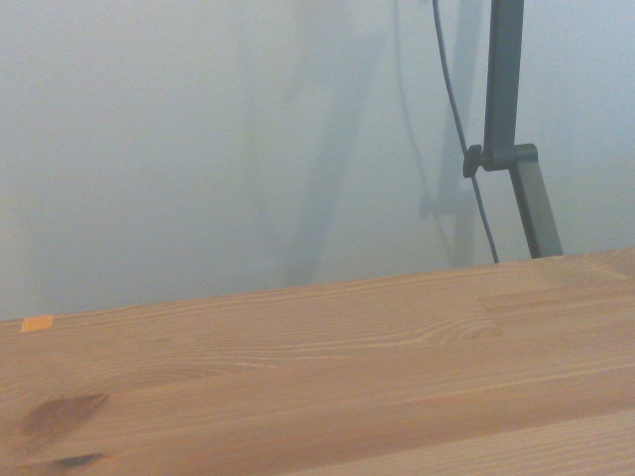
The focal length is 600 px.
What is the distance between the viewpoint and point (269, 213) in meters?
0.78

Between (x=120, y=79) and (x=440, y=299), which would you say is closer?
(x=440, y=299)

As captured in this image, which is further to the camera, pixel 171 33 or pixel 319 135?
pixel 319 135

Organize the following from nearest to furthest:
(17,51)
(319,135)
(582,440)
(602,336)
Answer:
(582,440)
(602,336)
(17,51)
(319,135)

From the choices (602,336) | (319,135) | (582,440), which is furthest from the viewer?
(319,135)

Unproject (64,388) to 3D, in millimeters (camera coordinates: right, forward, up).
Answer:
(-162, 394, -93)

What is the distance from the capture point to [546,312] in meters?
0.47

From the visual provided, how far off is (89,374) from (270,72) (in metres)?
0.41

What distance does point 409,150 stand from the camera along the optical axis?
0.78 meters

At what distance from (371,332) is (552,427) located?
13.5cm

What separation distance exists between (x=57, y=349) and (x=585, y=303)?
403 millimetres

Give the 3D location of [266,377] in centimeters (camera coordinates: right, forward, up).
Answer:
(-3.3, 40.6, -9.0)

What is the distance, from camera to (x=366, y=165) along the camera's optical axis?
0.78 m

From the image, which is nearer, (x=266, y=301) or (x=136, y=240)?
(x=266, y=301)

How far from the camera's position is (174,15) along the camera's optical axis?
2.092 ft

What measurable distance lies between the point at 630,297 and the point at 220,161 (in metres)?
0.46

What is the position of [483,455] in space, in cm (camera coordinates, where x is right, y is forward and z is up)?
(10.1, 36.1, -12.6)

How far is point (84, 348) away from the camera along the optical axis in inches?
16.67

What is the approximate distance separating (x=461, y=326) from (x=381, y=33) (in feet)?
1.28

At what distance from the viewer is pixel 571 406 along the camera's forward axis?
39.5cm

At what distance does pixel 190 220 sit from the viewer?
2.504 feet

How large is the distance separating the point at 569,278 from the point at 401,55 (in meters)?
0.34

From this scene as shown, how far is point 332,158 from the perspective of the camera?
0.76 metres
